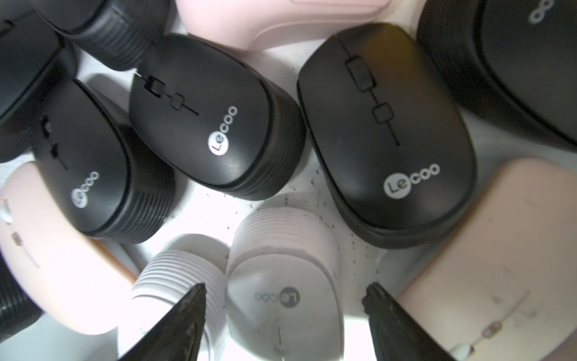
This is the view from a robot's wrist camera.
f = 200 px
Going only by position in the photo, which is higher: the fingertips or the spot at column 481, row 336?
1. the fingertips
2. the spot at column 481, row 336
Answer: 1. the fingertips
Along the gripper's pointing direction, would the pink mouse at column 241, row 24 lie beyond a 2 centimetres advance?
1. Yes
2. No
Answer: 1. Yes
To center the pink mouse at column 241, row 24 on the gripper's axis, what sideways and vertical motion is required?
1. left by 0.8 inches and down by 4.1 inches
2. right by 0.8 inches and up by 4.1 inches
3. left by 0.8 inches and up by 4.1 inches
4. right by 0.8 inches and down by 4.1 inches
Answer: 3. left by 0.8 inches and up by 4.1 inches
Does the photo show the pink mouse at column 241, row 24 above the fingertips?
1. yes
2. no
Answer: 1. yes
